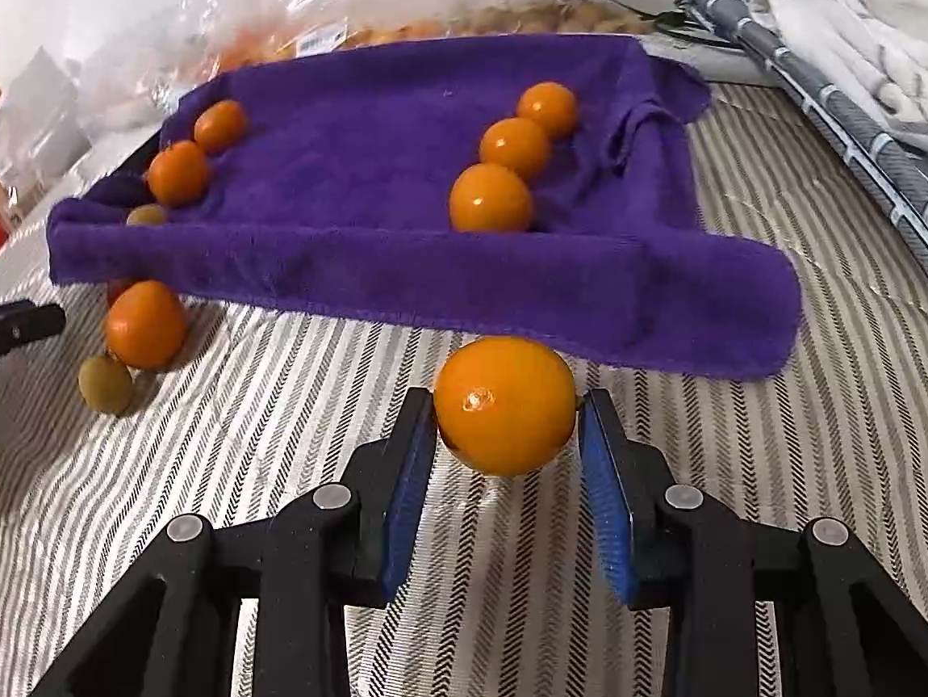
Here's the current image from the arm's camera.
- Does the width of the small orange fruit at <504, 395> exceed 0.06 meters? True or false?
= false
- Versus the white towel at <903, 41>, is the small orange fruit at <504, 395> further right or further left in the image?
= left
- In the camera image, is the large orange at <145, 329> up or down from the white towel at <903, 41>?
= down
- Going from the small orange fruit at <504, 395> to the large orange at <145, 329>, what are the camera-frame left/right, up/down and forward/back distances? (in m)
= left 0.146; up 0.004; forward 0.057
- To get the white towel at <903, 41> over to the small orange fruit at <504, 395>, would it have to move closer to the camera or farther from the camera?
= closer
